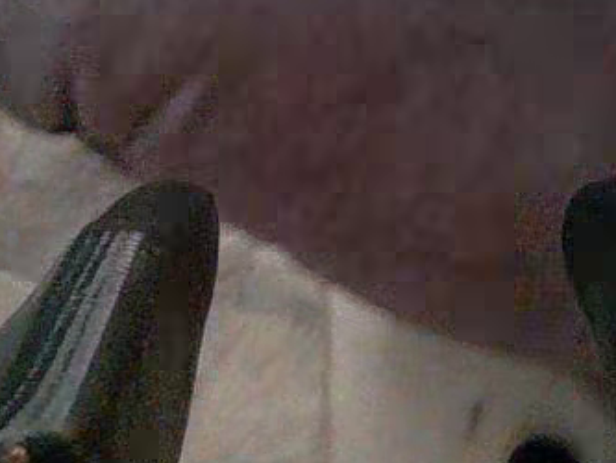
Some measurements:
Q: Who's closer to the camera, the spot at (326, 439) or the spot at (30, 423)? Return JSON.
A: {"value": "spot at (30, 423)"}
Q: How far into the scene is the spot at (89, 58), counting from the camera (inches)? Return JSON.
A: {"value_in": 6.3}
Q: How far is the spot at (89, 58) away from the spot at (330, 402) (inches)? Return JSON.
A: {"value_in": 23.4}
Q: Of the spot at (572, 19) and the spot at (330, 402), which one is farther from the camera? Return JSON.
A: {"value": "spot at (330, 402)"}
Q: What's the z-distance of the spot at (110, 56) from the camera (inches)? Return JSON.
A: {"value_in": 6.2}
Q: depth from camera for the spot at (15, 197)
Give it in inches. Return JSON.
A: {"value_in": 33.0}
